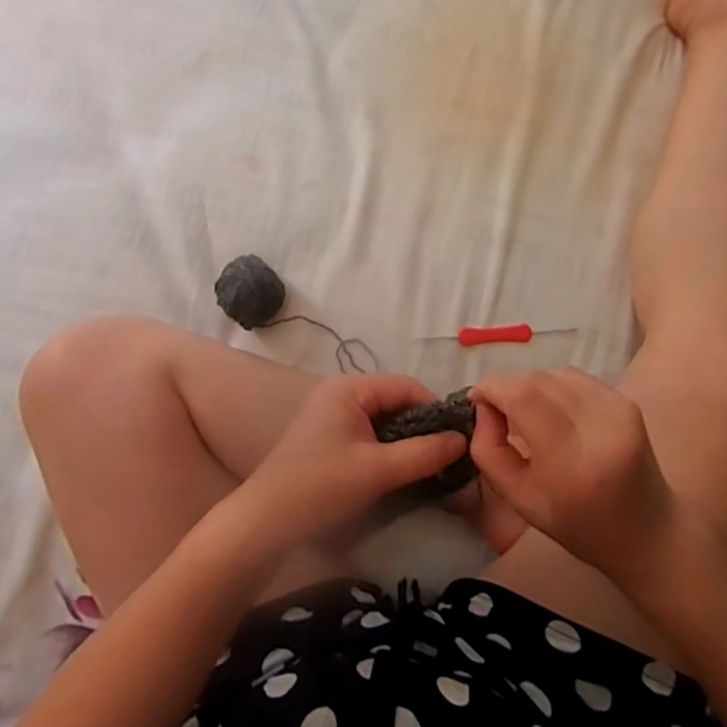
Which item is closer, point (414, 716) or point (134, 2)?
point (414, 716)

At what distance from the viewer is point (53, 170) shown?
51.2 cm

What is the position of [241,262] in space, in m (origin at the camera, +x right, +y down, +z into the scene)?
(-0.109, -0.095, 0.480)

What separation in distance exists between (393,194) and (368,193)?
0.024m

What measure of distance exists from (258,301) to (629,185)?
36.3cm

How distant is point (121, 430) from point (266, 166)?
0.270 metres

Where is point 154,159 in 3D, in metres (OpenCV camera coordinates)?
(-0.208, -0.205, 0.517)

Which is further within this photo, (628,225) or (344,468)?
(628,225)

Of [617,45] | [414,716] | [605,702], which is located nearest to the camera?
[414,716]

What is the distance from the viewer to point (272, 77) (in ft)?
1.648

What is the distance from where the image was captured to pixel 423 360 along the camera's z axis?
0.513m

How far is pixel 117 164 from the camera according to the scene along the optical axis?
0.516 metres

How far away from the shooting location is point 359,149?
0.502m

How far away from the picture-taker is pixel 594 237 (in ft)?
1.648

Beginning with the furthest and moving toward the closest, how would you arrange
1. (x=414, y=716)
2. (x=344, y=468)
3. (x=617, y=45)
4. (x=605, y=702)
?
(x=617, y=45) > (x=605, y=702) > (x=414, y=716) > (x=344, y=468)

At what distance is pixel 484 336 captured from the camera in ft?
1.672

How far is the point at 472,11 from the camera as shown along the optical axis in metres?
0.490

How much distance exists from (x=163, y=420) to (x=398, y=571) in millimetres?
262

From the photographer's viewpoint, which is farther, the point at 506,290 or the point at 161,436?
the point at 506,290

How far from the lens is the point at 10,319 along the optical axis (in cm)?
51.8

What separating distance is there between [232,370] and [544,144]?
354 mm

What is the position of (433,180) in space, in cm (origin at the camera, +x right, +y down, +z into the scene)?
(6.6, -17.9, 50.2)

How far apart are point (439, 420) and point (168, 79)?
1.474ft
